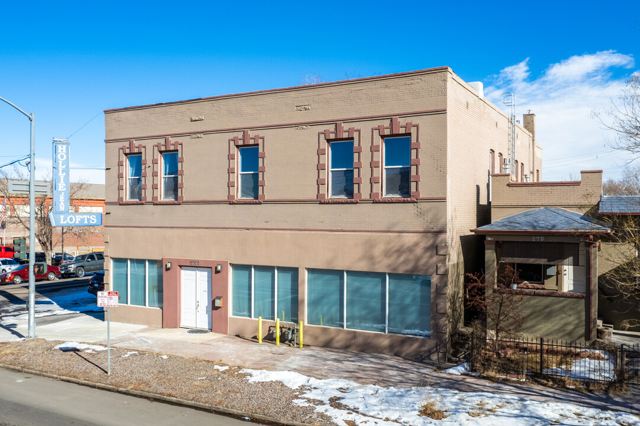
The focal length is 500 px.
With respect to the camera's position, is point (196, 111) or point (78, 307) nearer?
point (196, 111)

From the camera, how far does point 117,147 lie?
21.4 m

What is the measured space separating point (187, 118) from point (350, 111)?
6.99 metres

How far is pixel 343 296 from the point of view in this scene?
16.7 meters

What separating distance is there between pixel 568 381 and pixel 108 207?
18406 mm

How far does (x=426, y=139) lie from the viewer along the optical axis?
51.1ft

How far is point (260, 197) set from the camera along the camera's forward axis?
18094mm

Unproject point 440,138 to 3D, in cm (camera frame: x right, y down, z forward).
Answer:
(369, -228, 1537)

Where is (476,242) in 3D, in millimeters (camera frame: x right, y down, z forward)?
(5829, 1089, 18609)

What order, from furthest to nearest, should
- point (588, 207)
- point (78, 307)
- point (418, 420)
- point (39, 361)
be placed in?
point (78, 307) → point (588, 207) → point (39, 361) → point (418, 420)

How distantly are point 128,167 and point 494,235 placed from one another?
1496 centimetres

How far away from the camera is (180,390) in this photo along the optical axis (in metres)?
12.4

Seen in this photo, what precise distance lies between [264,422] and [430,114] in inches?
395

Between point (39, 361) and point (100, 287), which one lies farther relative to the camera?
point (100, 287)

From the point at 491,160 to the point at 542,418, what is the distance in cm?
1270

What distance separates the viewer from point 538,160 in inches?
1232

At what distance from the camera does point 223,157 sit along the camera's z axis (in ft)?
62.0

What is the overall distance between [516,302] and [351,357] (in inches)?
214

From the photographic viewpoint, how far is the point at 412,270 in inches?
613

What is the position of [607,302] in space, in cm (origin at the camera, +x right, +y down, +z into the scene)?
(1047, 324, 1823)

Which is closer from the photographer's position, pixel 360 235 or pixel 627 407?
pixel 627 407

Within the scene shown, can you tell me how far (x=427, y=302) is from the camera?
50.6 ft

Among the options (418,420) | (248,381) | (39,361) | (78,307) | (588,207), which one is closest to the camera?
(418,420)
